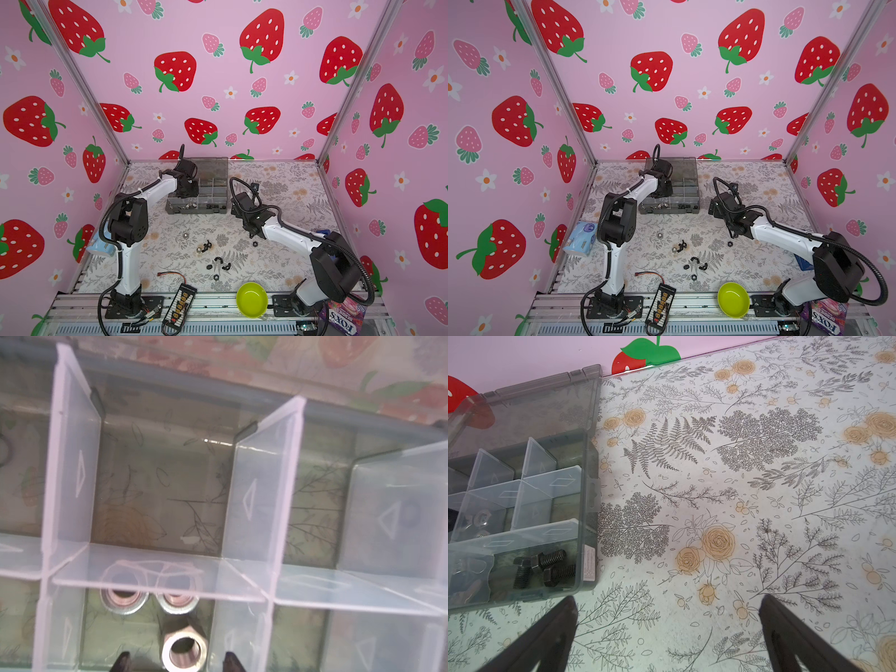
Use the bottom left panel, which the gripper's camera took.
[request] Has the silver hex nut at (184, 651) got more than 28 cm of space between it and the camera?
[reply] No.
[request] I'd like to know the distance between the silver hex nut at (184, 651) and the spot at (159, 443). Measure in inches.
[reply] 4.2 in.
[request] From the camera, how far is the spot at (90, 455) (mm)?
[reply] 102 mm.
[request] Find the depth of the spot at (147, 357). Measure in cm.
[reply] 12.7 cm.
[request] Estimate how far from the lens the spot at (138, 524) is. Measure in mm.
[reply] 124 mm.
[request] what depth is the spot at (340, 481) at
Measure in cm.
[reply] 16.2 cm.
